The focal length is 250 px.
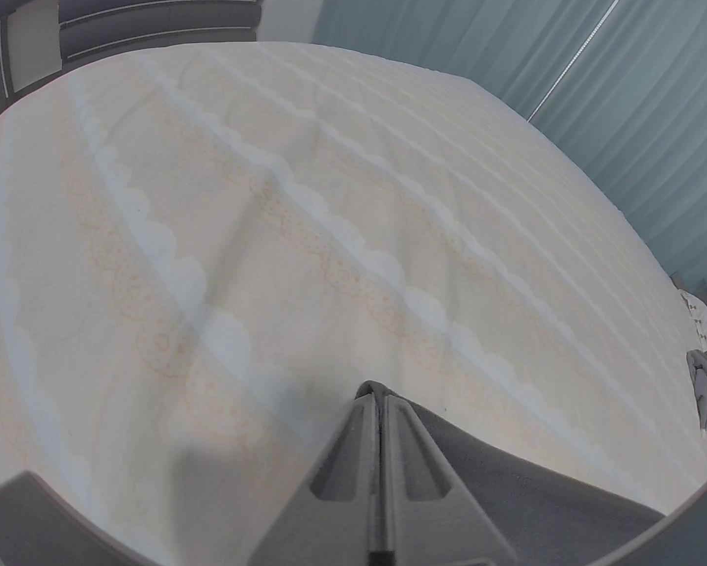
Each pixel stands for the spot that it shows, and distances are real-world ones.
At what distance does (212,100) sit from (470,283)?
241 millimetres

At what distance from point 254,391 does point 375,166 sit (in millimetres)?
165

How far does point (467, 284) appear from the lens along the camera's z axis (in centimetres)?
14.6

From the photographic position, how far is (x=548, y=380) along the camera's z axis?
127 millimetres

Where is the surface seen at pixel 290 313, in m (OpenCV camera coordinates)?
(-0.026, 0.013, 0.104)

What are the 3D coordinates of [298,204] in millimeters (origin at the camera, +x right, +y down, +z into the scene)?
(-30, -42, 134)

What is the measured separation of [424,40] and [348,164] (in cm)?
166.6

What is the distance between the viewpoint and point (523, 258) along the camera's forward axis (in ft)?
0.605

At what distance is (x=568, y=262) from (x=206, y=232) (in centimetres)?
31.9

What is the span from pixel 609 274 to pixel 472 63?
143.6 centimetres

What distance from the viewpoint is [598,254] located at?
0.906ft

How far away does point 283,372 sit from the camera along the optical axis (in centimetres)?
9.2

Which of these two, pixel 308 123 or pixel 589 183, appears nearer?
pixel 308 123

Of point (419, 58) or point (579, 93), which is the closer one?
point (579, 93)

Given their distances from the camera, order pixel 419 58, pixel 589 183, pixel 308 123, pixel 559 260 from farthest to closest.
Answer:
pixel 419 58
pixel 589 183
pixel 559 260
pixel 308 123

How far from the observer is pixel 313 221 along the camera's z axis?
0.132 m

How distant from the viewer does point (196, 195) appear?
0.379 feet

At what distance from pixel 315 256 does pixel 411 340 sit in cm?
6.0

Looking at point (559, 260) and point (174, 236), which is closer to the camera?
point (174, 236)

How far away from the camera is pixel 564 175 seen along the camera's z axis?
1.554 feet

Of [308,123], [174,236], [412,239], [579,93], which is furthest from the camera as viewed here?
[579,93]

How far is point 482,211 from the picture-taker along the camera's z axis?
0.199 m

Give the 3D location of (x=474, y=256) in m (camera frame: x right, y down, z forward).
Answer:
(0.082, -0.018, 0.162)
